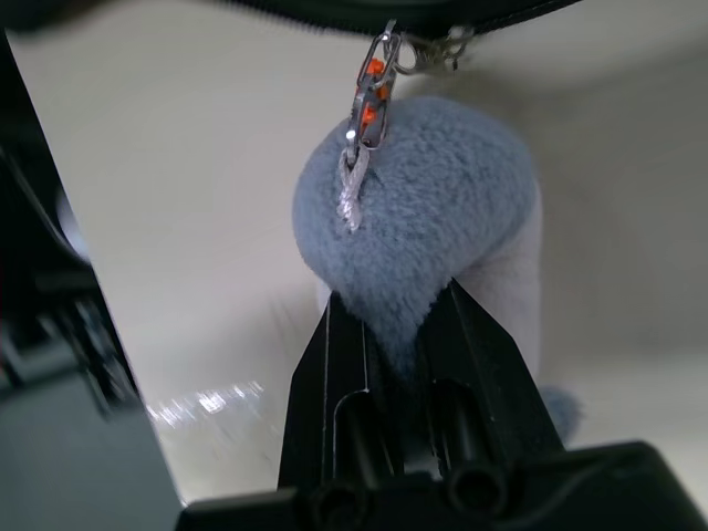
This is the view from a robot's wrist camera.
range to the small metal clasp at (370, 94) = 69 mm
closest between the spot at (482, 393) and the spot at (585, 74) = the spot at (482, 393)
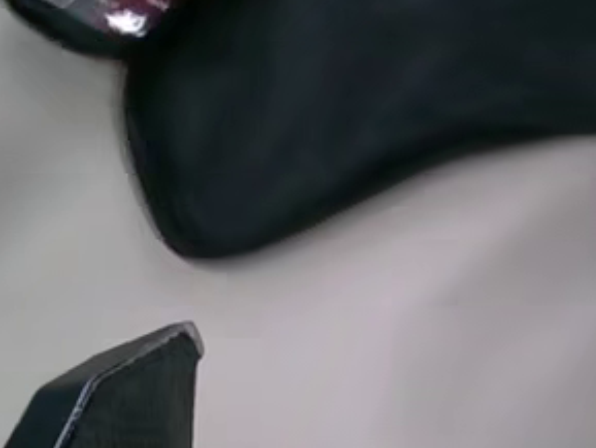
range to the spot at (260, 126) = 256 mm
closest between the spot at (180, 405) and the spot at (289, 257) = the spot at (180, 405)
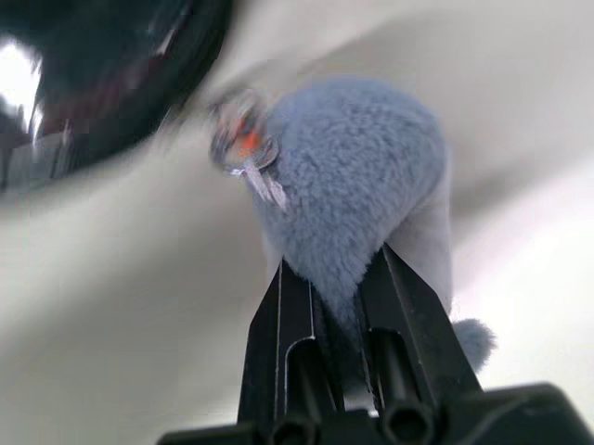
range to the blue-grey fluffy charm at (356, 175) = 70 mm
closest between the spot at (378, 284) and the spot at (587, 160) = the spot at (378, 284)
